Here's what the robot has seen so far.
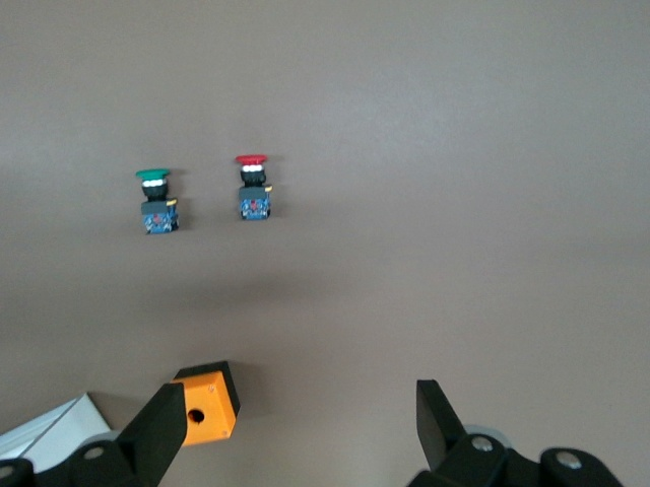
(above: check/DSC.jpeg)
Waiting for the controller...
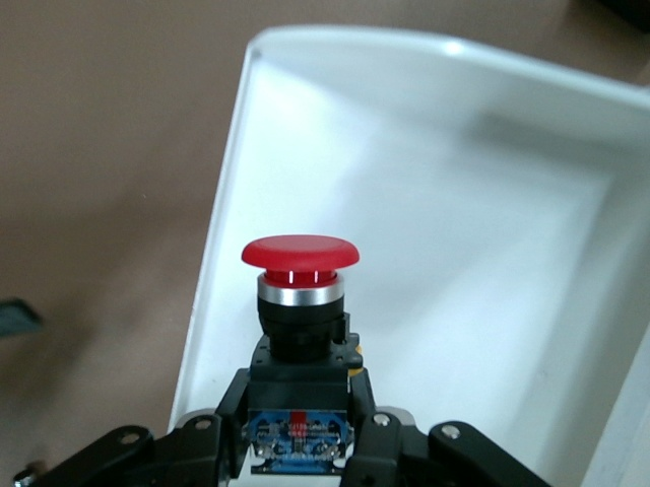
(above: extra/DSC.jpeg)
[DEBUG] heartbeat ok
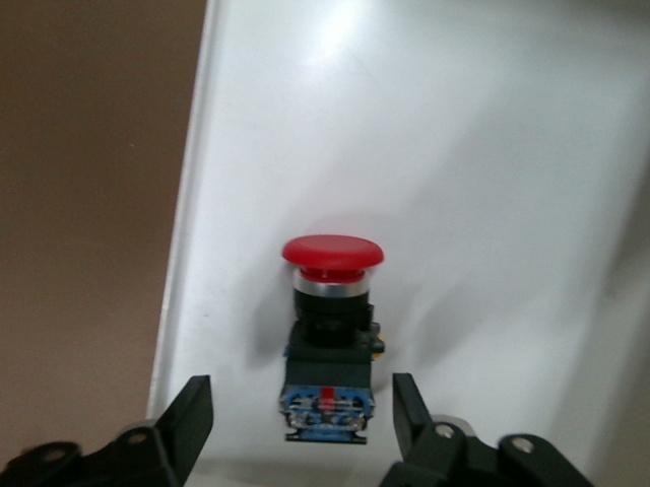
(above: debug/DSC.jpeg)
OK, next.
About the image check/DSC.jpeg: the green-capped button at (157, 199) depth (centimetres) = 48.6
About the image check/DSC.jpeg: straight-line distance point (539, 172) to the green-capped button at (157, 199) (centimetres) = 48.3
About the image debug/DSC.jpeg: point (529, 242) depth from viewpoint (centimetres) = 17.0
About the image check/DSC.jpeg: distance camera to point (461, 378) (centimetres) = 56.1
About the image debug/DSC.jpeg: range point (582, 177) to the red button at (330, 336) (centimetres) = 12.5
